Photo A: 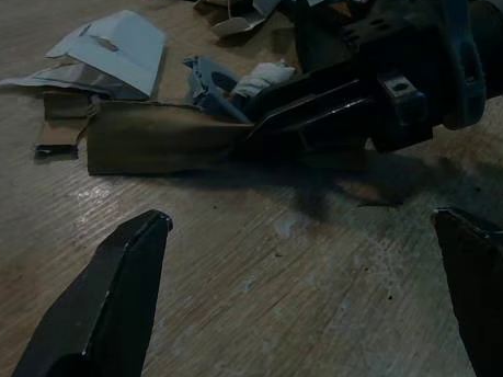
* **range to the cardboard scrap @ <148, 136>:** 22.4 cm.
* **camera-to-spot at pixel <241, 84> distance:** 25.6 cm.
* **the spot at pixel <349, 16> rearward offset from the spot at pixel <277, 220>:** 14.9 cm.
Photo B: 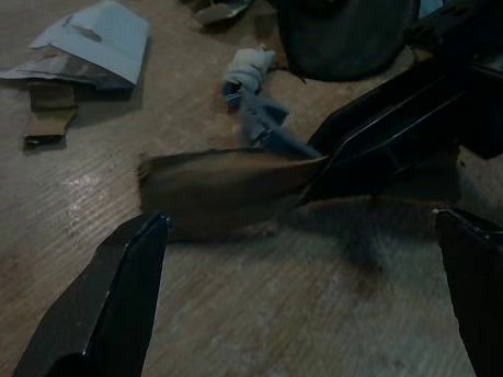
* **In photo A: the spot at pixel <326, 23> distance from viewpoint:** 33.8 cm.
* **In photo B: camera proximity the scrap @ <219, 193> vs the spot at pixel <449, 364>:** The spot at pixel <449, 364>.
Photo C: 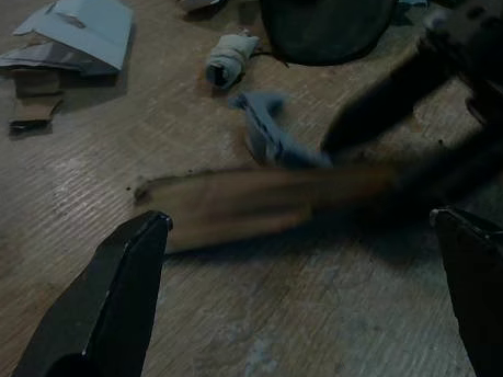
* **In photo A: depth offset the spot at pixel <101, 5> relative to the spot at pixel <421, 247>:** 16.1 cm.
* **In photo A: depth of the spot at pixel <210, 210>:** 20.3 cm.
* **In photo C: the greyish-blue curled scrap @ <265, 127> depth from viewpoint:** 21.8 cm.
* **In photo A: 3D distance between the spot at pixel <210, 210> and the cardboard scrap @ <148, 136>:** 5.2 cm.
